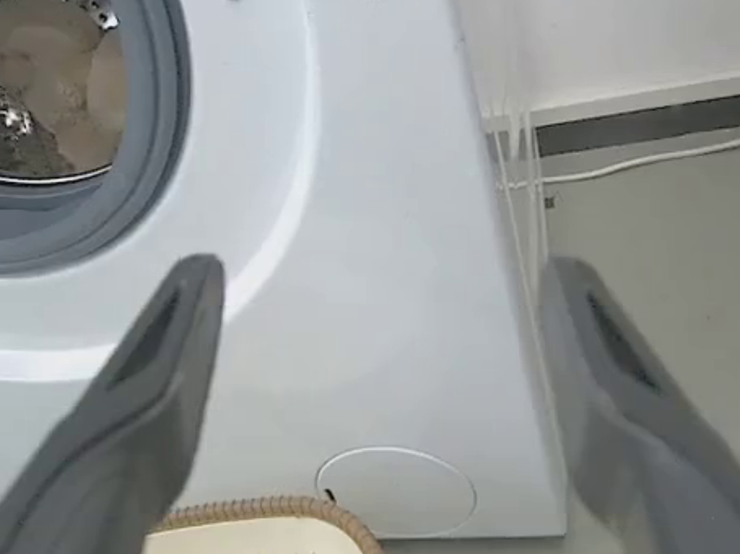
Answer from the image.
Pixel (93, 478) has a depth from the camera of 3.0in.
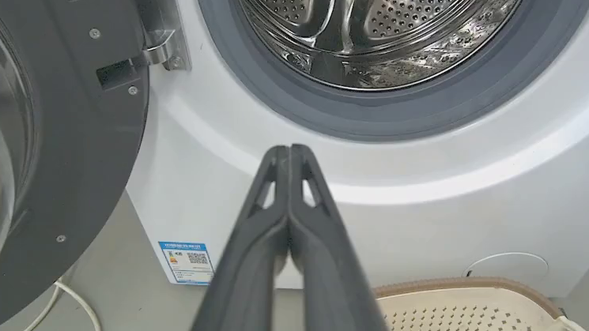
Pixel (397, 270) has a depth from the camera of 21.7in.
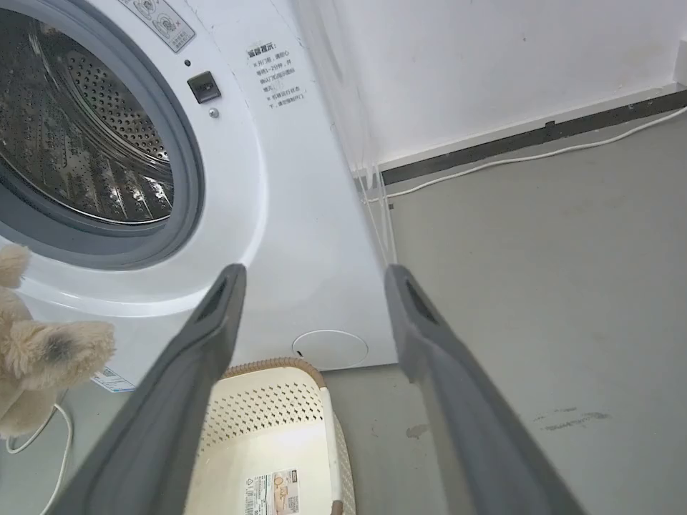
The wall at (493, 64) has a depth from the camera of 29.6in.
